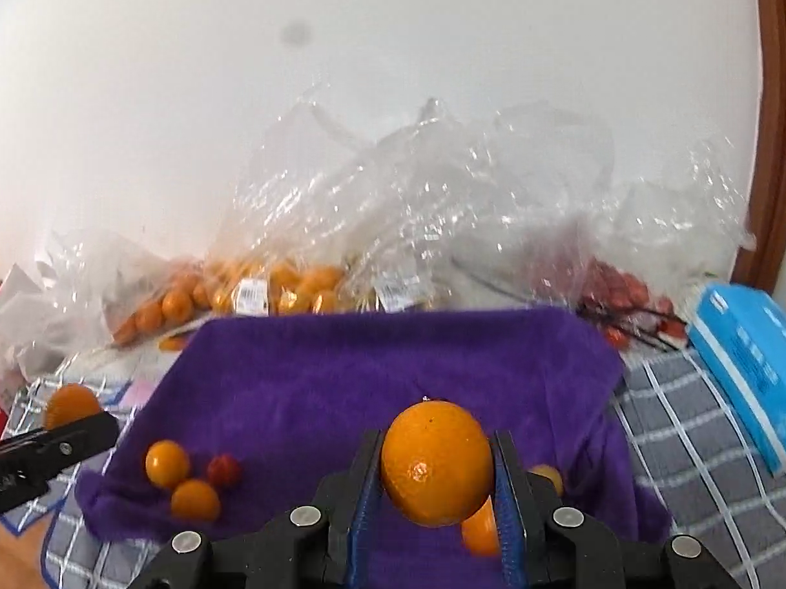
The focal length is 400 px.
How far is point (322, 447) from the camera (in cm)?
25.6
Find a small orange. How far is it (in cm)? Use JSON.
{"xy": [434, 459], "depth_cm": 9.7}
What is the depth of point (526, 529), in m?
0.07
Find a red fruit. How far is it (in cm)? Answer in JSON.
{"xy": [223, 470], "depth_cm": 21.9}
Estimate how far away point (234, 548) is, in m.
0.07
